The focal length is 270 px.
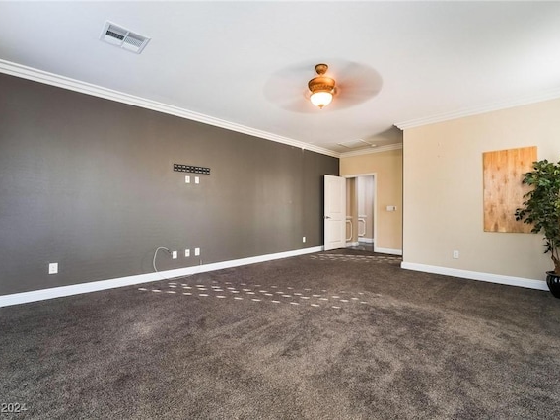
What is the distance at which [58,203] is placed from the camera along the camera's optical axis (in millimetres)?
3417

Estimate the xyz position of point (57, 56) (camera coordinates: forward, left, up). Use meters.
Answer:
(2.93, 2.39, 1.65)

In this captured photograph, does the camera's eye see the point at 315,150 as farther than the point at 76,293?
Yes

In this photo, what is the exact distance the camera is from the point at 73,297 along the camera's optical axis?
336cm

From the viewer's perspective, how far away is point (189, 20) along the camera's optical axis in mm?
2323

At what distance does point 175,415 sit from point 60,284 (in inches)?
117

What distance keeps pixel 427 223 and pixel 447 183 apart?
746 mm

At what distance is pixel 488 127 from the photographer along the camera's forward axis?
405 cm

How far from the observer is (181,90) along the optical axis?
12.1 ft

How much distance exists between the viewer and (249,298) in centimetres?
332

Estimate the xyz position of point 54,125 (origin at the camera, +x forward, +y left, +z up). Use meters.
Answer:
(3.41, 2.82, 1.06)

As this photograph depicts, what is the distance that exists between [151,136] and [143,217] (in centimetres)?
126

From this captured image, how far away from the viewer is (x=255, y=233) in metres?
5.56

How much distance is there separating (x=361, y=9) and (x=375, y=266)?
13.7 feet

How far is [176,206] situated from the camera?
14.6ft

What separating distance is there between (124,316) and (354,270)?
3542mm

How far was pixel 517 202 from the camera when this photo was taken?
3.79 m

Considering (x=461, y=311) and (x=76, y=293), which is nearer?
(x=461, y=311)

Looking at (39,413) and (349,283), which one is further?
(349,283)

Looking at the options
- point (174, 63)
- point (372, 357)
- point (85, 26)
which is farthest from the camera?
point (174, 63)

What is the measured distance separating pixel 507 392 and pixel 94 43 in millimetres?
4384

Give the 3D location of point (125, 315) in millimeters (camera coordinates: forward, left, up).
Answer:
(2778, 1580, -1089)

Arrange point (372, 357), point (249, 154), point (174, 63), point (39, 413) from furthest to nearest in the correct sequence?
point (249, 154), point (174, 63), point (372, 357), point (39, 413)
